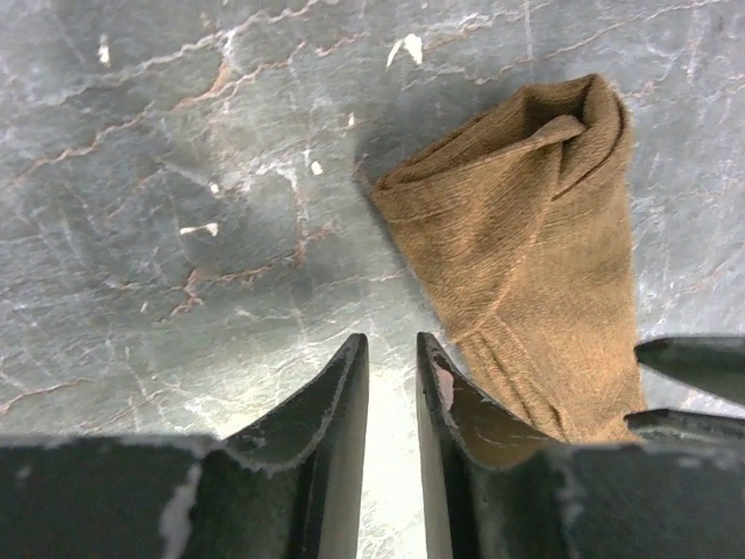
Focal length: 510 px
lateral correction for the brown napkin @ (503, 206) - right
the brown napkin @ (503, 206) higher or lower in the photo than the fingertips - higher
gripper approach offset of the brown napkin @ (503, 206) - 1 inch
